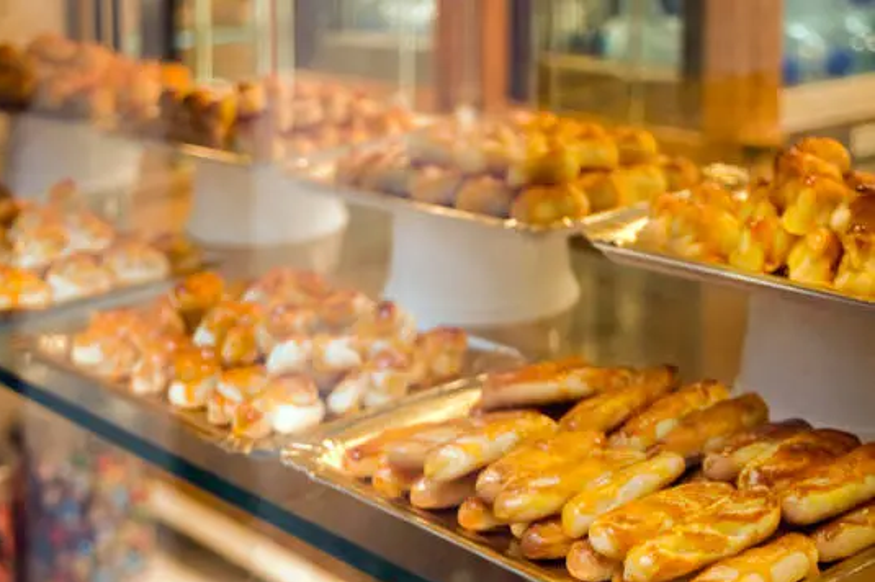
The estimated distance from the round pastry near (550,205) to the white pedestal stand near (476,272) is 0.4 ft.
Depth-wise, of the elongated pastry near (705,538) and the white pedestal stand near (476,272), the nearer is the elongated pastry.
The round pastry near (550,205) appears at a camera distance of 4.7 ft.
